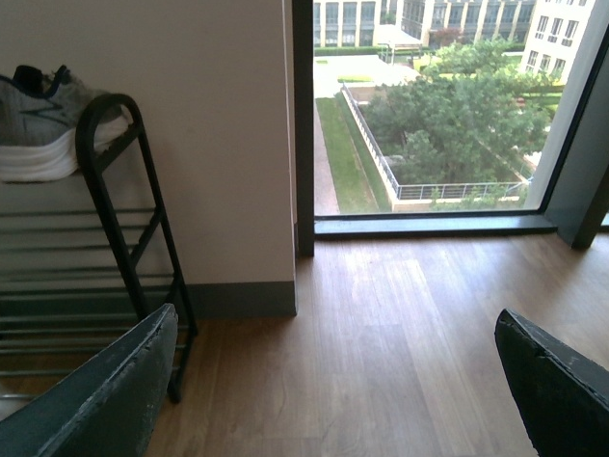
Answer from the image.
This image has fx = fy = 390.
Question: Depth of point x=348, y=440 from the viewer? Give it in cm.
Answer: 73.9

Question: what is distance between point x=283, y=243 and point x=473, y=154
Give it in cm.
Answer: 73.9

Question: Estimate the depth separation of point x=473, y=154 relative to point x=283, y=243. Give it in cm.
Answer: 38.0

Question: From the viewpoint of this shot, is point x=222, y=411 under 61 centimetres away? Reply YES or NO.
Answer: NO

Question: Depth to point x=56, y=149, please. Give it in cm.
Answer: 47.4

Question: What is the distance between the camera and point x=166, y=334? Give it in cm.
Answer: 9.1

